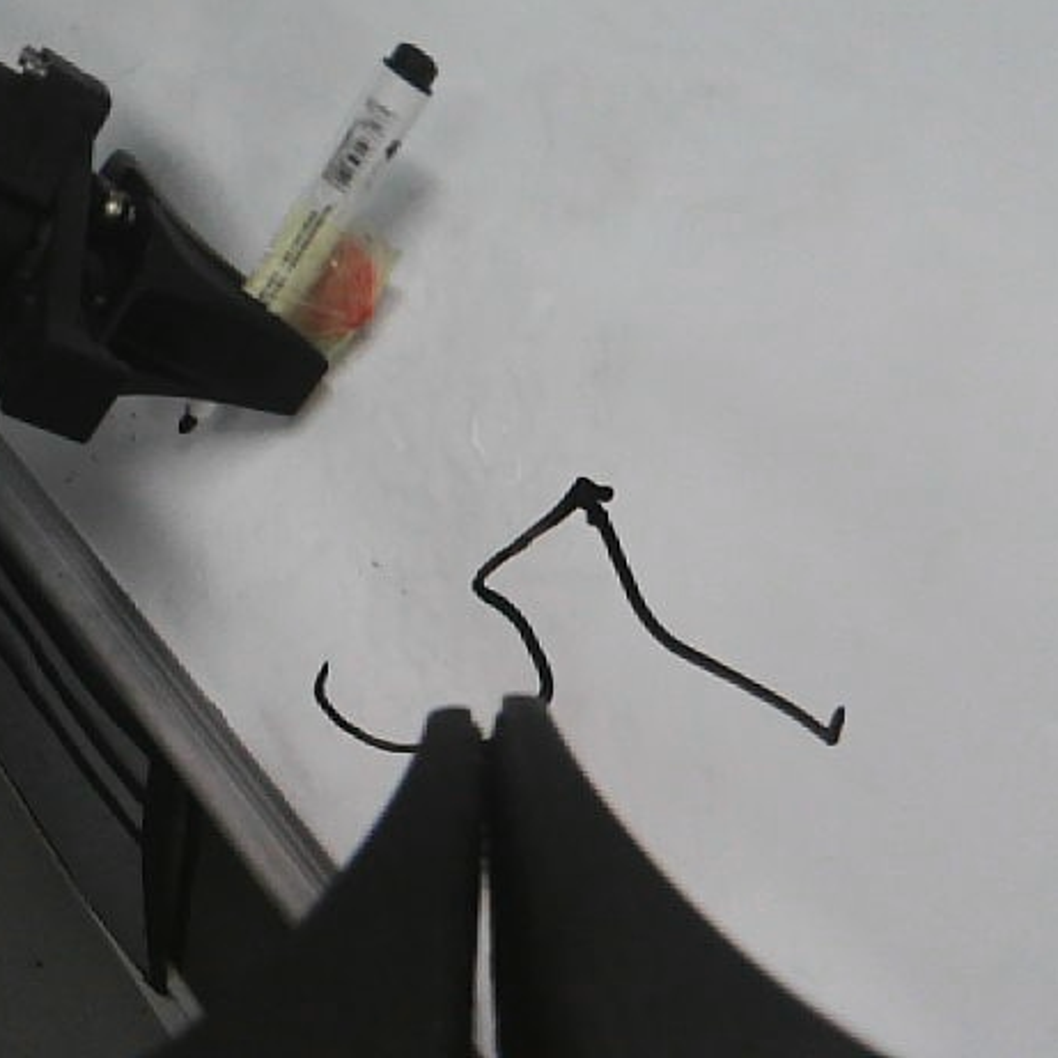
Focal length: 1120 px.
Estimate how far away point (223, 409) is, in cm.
35.3
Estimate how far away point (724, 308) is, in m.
0.294
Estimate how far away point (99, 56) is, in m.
0.410
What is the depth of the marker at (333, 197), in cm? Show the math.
True size ≈ 8.3 cm
Edge pixels: (269, 307), (419, 52)
Size in the image = √((419 − 269)² + (307 − 52)²) = 296 px
Distance = focal length × true size ÷ size in the image = 1120 × 8.3 ÷ 296 = 31.4 cm
